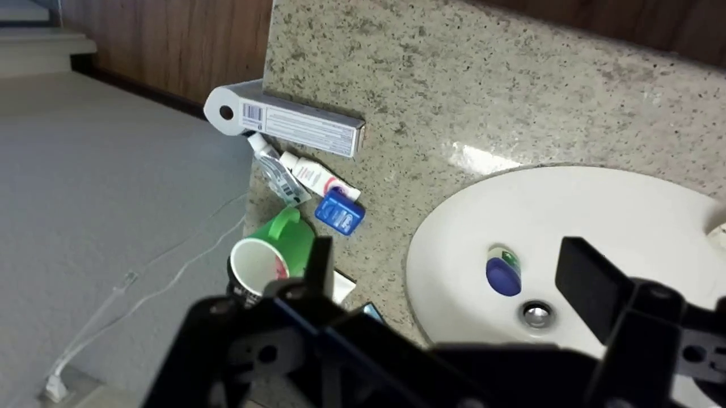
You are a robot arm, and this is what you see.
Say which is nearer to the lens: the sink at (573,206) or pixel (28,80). It looks like the sink at (573,206) is nearer.
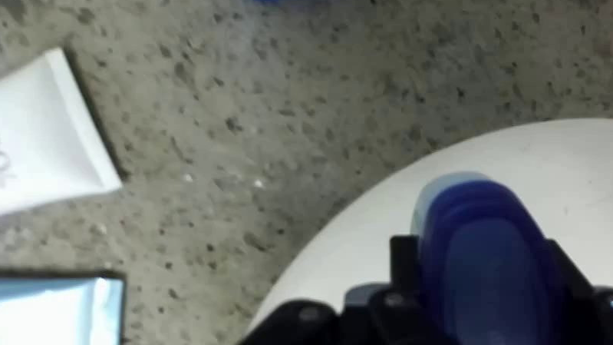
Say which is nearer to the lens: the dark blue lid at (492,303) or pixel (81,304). It looks like the dark blue lid at (492,303) is nearer.
